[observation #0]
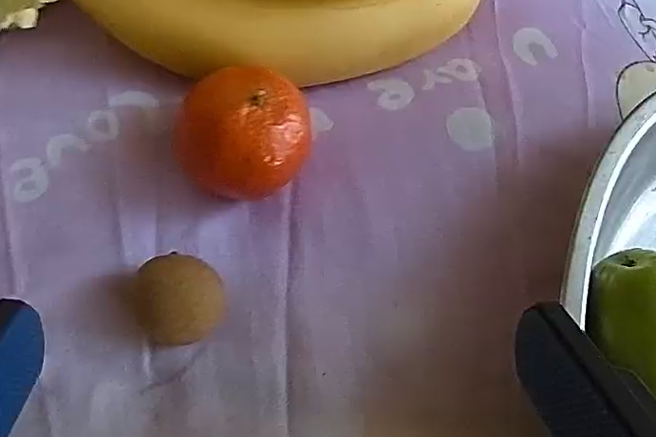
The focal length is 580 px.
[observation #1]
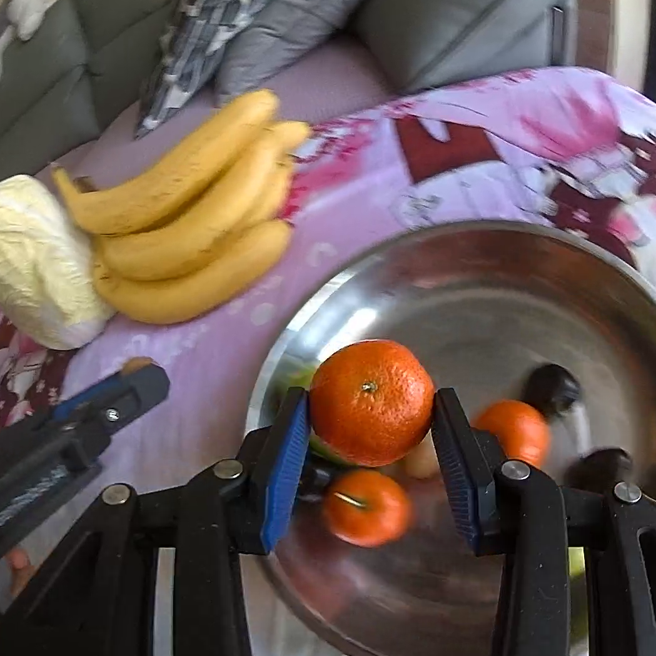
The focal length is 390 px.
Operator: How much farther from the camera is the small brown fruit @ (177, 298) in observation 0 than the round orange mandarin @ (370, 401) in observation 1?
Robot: 0.038 m.
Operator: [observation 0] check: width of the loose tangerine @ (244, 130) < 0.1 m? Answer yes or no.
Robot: Yes.
